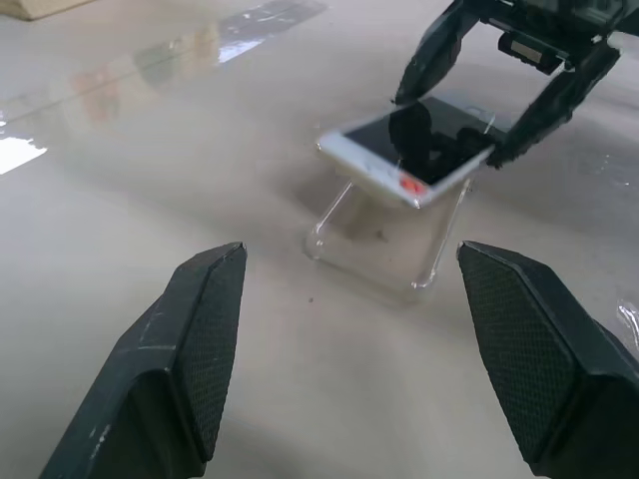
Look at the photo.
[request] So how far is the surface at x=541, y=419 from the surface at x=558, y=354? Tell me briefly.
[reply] About 13 millimetres apart.
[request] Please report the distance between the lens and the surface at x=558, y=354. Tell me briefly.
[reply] Depth: 62 millimetres.
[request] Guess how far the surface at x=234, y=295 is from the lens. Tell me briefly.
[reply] I'd say 93 millimetres.
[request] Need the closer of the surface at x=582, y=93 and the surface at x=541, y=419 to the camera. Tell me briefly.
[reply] Should be the surface at x=541, y=419.
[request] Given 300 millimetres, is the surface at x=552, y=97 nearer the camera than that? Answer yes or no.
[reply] Yes
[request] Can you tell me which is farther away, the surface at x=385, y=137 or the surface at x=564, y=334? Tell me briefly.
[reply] It would be the surface at x=385, y=137.
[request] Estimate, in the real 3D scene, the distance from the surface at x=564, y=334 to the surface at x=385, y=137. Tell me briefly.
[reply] I'd say 143 millimetres.
